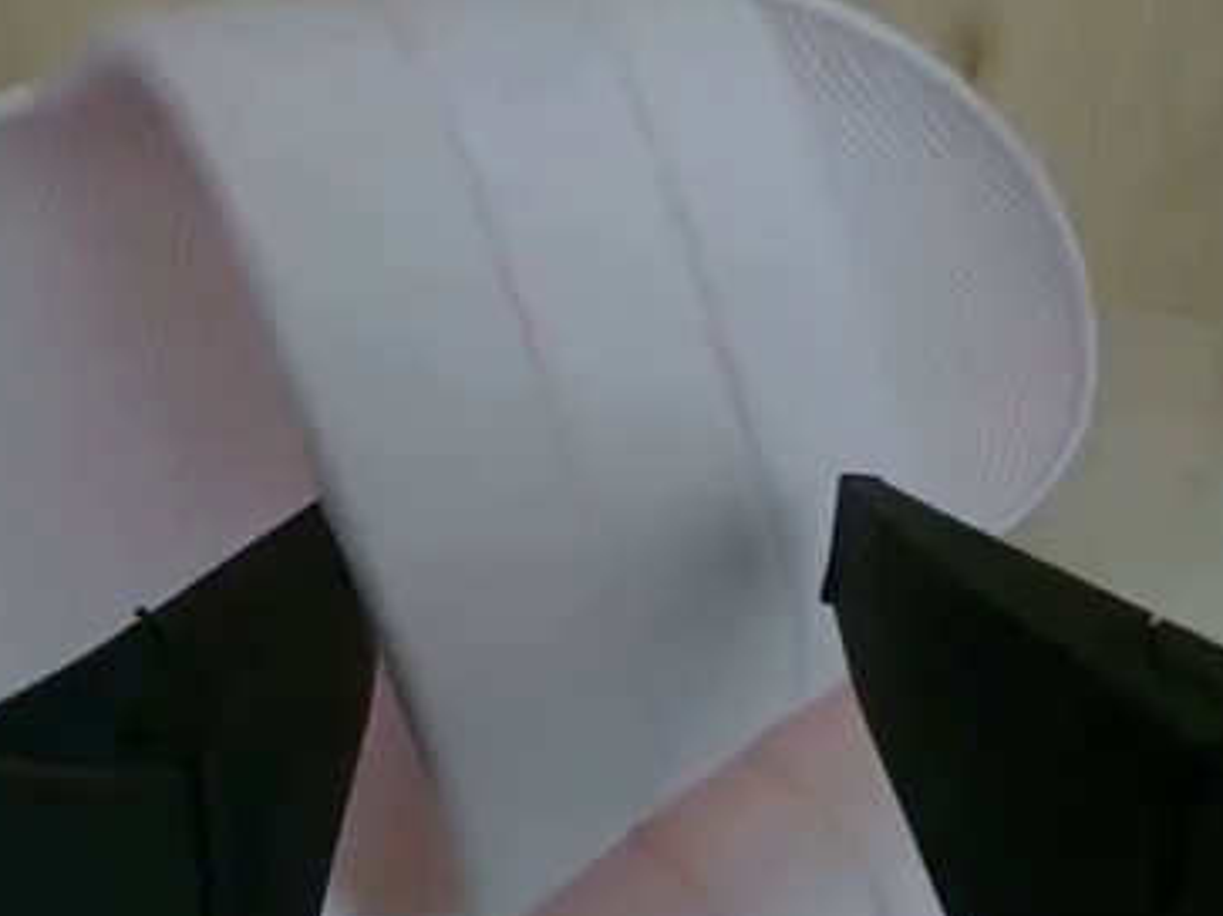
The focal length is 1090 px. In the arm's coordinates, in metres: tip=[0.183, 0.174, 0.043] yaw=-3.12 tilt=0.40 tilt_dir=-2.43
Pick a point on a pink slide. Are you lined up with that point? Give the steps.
Pink slide: pixel (517, 254)
Where the gripper would land: (601, 524)
Gap right in the picture ≈ -0.008 m
Gap up in the picture ≈ 0.027 m
Picture right, in the arm's axes = (cos(yaw), sin(yaw)) = (cos(-3.12), sin(-3.12)) = (-1.000, -0.022)
Picture up, in the arm's axes = (-sin(yaw), cos(yaw)) = (0.022, -1.000)
Move = gap right · picture right + gap up · picture up = -0.008 · (-1.000, -0.022) + 0.027 · (0.022, -1.000) = (0.009, -0.027) m
New position = tip + move = (0.183, 0.174) + (0.009, -0.027) = (0.192, 0.147) m
Length of the move = √(0.009² + (-0.027)²) = 0.028 m
Lined up (within 0.02 m)? 0.028 ≥ 0.02, so no
